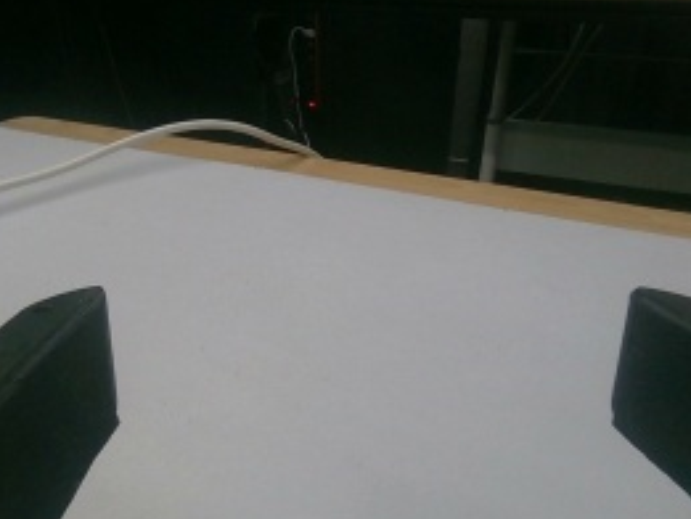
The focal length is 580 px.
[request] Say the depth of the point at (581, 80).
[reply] 189.8 cm.
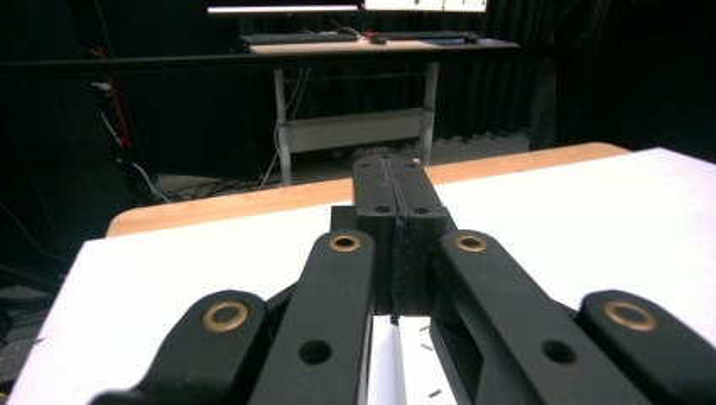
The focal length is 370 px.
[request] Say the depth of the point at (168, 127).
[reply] 177.5 cm.
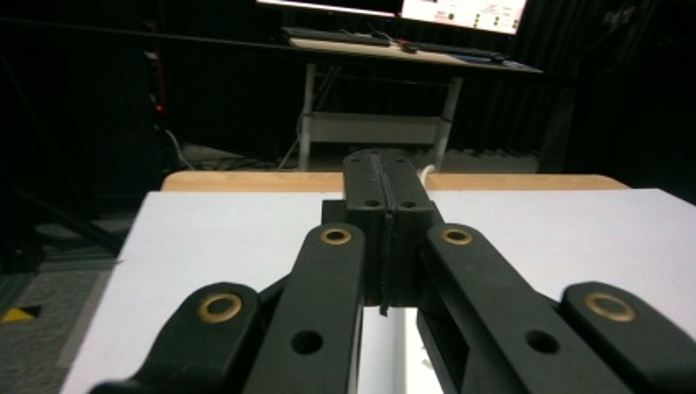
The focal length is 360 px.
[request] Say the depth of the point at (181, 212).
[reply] 38.6 cm.
